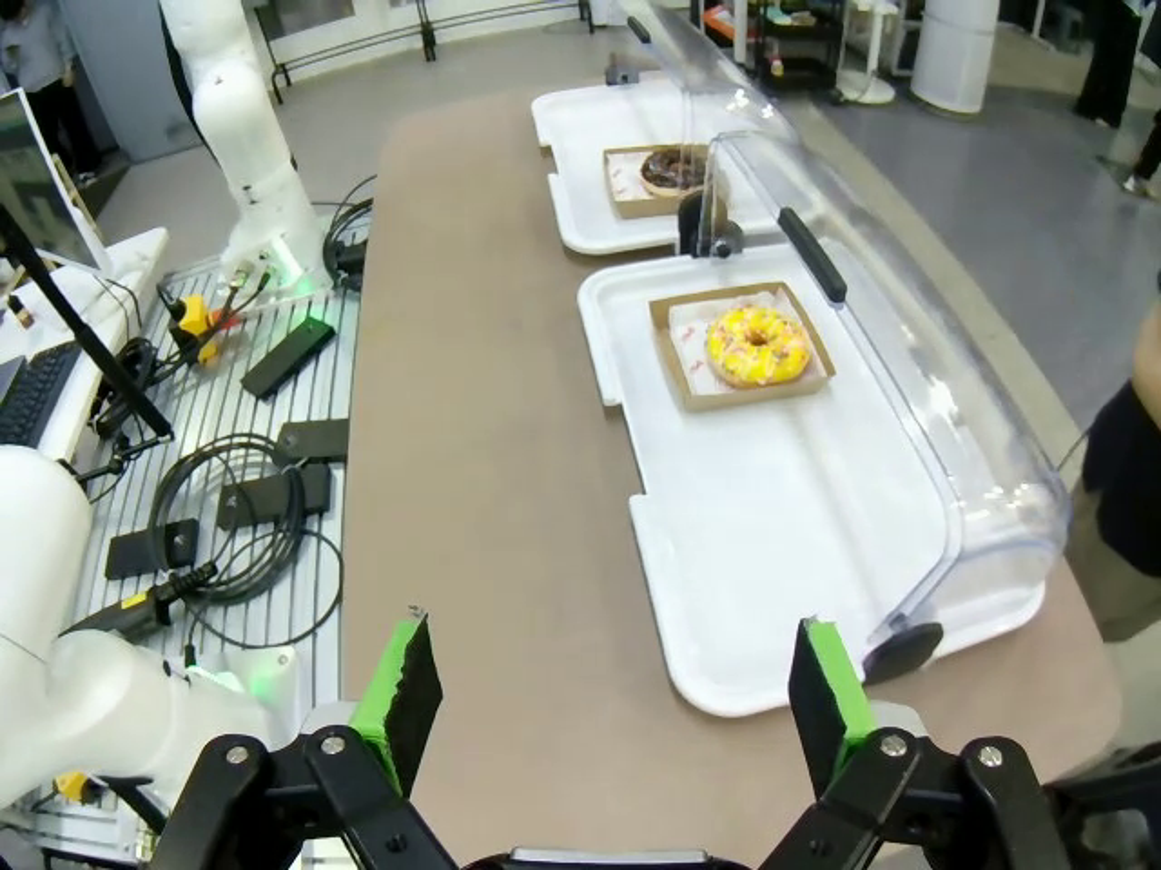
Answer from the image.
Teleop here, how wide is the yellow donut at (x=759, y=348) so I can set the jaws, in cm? Around 9.3 cm, I'd say.
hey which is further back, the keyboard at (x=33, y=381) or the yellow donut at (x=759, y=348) It would be the keyboard.
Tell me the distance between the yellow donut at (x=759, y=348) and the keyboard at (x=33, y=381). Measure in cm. Looks like 112.7 cm.
